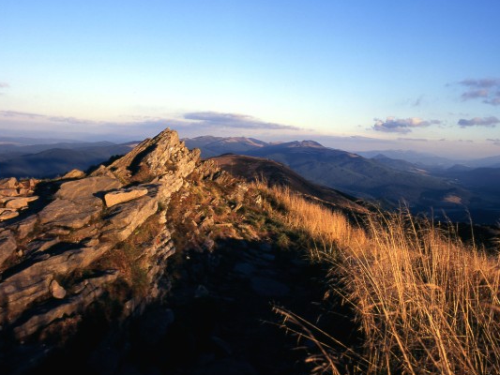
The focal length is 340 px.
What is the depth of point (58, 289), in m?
5.289
